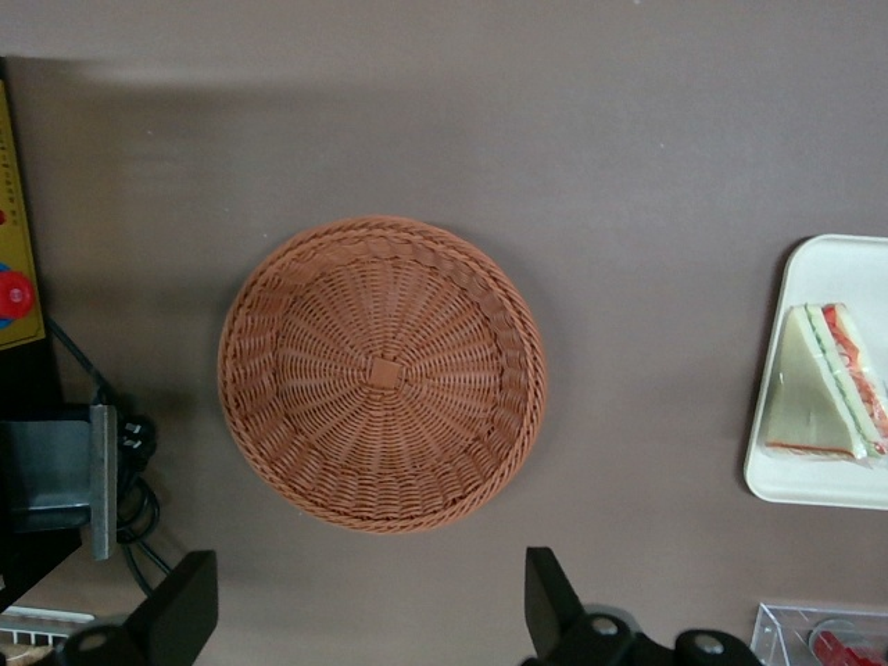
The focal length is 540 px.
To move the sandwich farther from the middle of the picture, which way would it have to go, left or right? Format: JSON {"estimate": "right"}
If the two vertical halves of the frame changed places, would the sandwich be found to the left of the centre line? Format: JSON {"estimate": "yes"}
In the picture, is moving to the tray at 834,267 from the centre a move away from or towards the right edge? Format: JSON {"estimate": "towards"}
